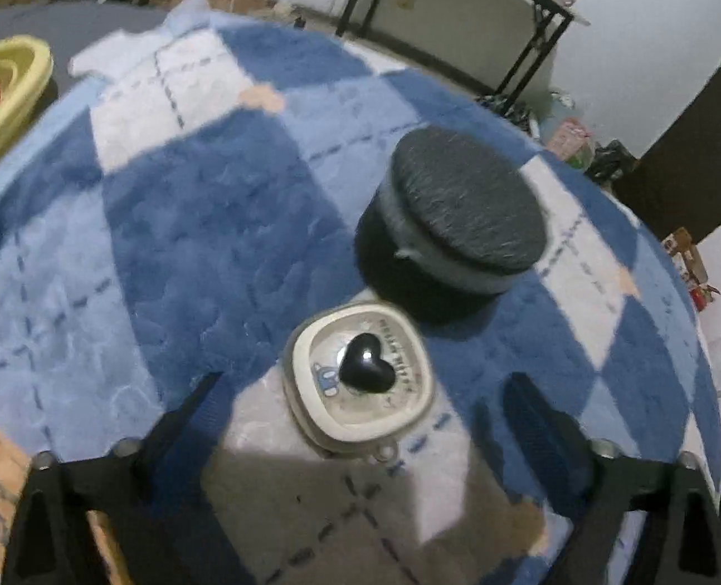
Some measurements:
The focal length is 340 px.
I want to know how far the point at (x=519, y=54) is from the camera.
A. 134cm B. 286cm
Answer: A
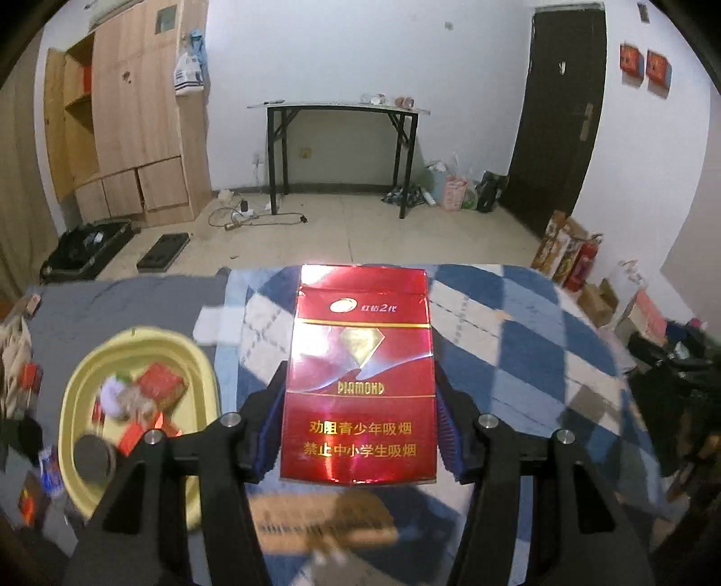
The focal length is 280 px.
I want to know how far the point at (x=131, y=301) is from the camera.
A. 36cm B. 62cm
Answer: A
